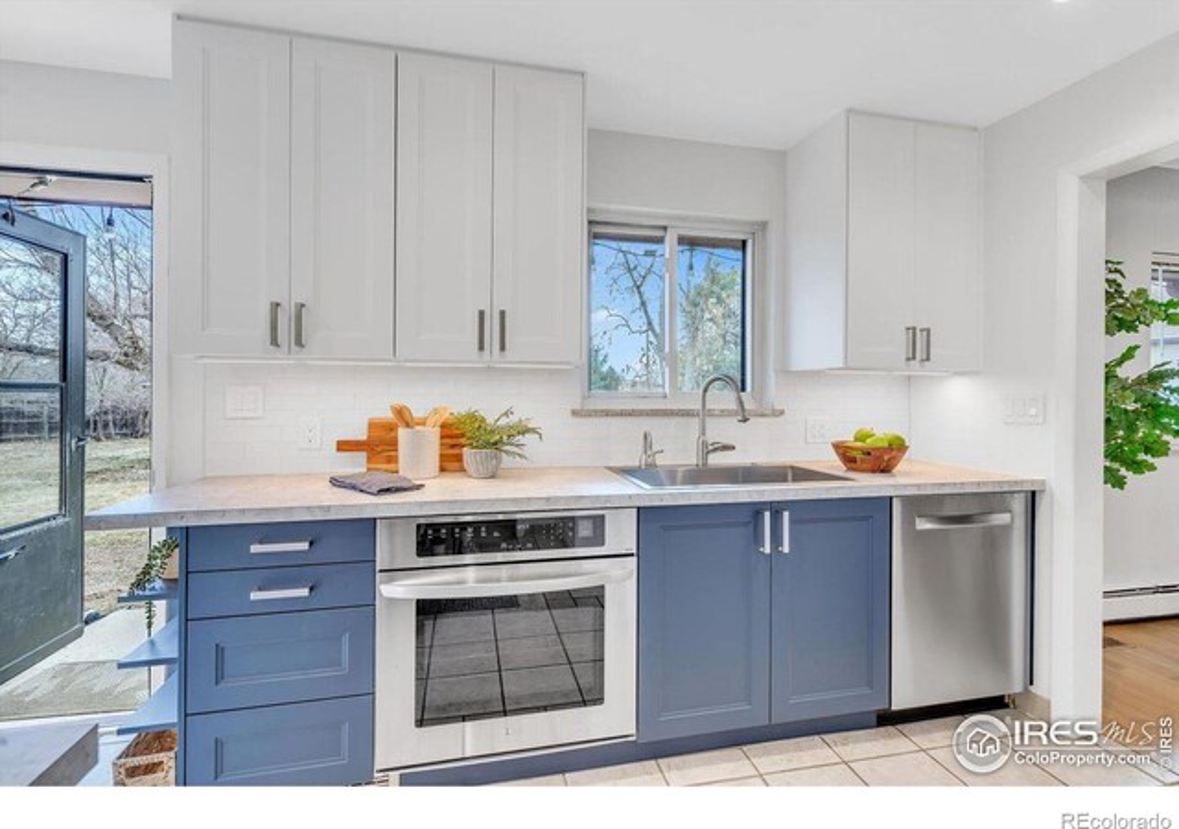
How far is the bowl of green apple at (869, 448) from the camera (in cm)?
247.7
